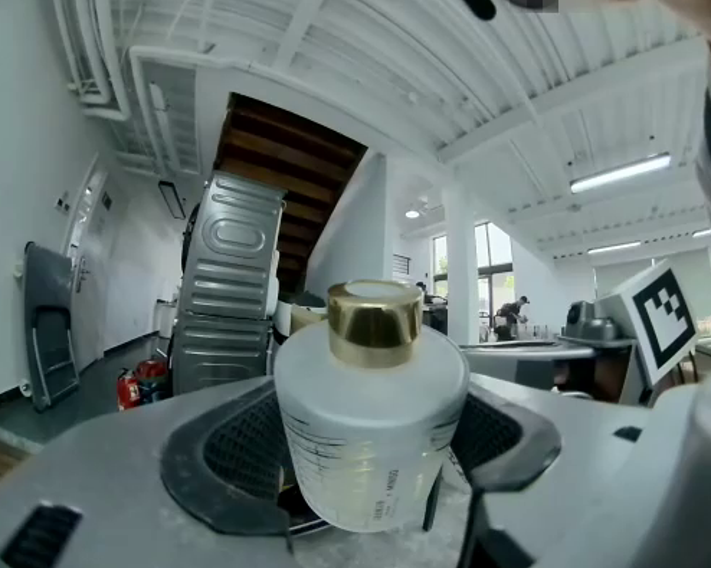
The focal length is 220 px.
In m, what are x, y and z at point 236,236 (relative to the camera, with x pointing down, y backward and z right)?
(-0.265, -1.131, -0.676)

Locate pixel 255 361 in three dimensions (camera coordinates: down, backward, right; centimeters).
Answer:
(44.3, -114.0, -56.5)

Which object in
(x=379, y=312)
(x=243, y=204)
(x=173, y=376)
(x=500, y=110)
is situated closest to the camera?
(x=379, y=312)

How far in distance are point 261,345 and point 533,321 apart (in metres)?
6.572

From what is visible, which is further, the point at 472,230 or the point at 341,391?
the point at 472,230

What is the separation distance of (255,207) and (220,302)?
586 millimetres

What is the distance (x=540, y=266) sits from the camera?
490.1cm

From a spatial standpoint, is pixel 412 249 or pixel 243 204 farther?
pixel 412 249

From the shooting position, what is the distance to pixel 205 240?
3.396ft

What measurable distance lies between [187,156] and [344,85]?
206.6cm

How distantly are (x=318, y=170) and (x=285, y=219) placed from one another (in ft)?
2.357

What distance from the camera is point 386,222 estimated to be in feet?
5.500

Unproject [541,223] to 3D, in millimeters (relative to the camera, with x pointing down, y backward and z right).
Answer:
(-1048, -3037, 3310)

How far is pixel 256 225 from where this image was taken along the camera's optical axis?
1.196 m

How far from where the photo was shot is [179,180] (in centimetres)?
220.5

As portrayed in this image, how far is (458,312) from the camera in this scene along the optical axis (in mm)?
1913

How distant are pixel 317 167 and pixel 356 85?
0.809 meters

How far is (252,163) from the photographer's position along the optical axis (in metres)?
1.754

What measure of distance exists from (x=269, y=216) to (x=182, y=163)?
74.92 inches

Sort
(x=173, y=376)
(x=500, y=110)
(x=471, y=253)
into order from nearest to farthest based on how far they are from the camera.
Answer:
(x=173, y=376) < (x=500, y=110) < (x=471, y=253)

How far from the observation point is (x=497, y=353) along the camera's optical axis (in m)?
0.137

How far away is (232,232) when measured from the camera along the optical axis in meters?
1.117
